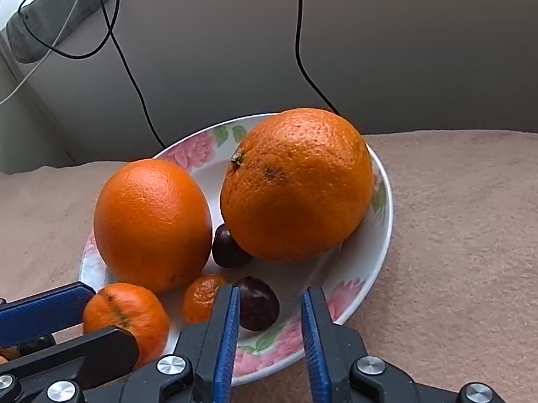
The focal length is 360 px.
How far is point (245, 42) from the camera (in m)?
0.35
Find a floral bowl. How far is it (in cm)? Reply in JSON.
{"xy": [346, 273], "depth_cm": 14.7}
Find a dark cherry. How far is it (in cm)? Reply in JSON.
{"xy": [259, 302], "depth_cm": 15.0}
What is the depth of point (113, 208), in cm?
16.6
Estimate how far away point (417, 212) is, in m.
0.18
